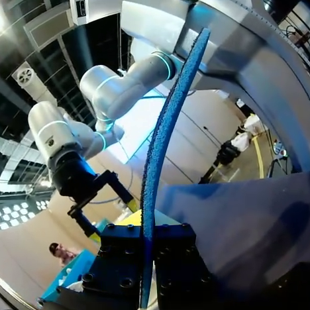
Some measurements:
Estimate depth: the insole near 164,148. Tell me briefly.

Around 0.2 feet.

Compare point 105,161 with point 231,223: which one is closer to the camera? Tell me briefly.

Going with point 231,223.

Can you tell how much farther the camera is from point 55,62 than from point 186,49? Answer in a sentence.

Point 55,62 is farther by 7.8 feet.

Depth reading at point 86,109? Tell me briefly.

Maybe 16.4 feet.

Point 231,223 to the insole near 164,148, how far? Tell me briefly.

Looks like 0.9 feet.

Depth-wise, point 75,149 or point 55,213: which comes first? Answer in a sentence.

Point 75,149 is in front.

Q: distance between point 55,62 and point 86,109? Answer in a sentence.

That's roughly 8.2 feet.

